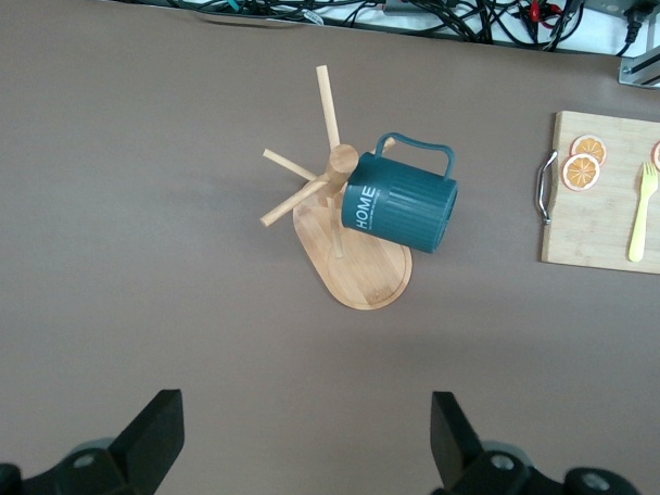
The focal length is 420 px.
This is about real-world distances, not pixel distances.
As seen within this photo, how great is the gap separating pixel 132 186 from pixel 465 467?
623mm

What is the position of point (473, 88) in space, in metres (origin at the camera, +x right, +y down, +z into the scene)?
(0.224, -0.248, 0.658)

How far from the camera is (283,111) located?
2.090ft

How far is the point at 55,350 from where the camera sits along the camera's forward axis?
2.001 feet

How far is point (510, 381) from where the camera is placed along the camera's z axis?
66.0 cm

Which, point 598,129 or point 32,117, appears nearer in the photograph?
point 32,117

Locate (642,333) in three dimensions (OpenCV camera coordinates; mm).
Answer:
(513, 142, 678)

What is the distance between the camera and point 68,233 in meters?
0.61

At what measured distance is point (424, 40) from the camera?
65.3cm

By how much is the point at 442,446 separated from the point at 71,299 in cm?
63.4

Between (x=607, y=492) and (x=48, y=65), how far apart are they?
0.77m

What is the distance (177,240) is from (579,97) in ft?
2.19

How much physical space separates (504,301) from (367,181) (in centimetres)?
39.0

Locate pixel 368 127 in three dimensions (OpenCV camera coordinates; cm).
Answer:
(5.9, -18.3, 64.6)

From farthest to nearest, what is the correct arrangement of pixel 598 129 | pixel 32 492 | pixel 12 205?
pixel 598 129 → pixel 12 205 → pixel 32 492

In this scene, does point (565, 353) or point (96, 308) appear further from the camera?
point (565, 353)

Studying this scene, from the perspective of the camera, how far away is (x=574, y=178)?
2.127 ft

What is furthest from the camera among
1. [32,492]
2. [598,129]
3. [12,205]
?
[598,129]

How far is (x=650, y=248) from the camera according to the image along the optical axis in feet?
2.17

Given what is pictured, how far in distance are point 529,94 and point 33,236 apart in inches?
30.71

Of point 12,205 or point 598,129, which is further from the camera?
point 598,129

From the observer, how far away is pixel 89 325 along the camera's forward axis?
0.61 m

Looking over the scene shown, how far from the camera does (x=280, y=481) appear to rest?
0.63 meters
